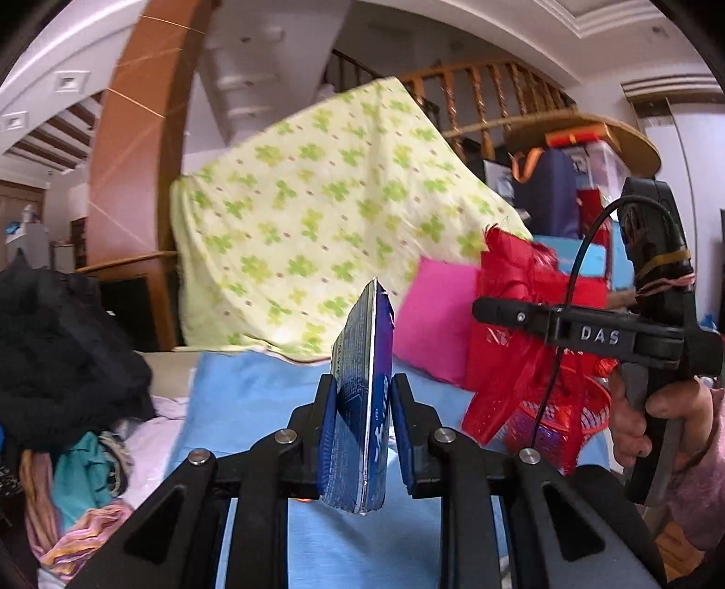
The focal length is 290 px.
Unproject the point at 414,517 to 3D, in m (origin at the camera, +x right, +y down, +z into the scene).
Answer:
(0.080, 0.336, 0.329)

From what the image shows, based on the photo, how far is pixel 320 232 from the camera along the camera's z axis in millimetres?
1236

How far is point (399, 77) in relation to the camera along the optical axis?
1.35 m

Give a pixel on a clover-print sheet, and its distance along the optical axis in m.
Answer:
(324, 223), 1.238 m

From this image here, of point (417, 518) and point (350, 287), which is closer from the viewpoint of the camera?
point (417, 518)

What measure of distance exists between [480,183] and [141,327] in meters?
1.48

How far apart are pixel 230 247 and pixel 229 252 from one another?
0.02 meters

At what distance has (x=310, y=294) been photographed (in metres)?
1.21

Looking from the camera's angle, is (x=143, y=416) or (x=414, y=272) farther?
(x=414, y=272)

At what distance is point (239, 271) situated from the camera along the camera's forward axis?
1102mm

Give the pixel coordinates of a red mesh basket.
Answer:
(573,418)

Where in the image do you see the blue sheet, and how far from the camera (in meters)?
[250, 399], 0.707 meters

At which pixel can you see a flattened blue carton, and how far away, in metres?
(363,399), 0.098 metres

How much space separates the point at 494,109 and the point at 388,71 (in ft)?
6.79

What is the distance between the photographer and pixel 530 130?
1.08 metres

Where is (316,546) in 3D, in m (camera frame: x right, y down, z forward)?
(-0.065, 0.355, 0.281)

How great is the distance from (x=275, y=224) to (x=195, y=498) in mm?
1228

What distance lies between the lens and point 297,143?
3.883ft

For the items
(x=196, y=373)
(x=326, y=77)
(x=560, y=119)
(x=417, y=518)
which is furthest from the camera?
(x=326, y=77)

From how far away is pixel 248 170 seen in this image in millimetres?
1132

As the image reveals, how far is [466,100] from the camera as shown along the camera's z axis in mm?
2459
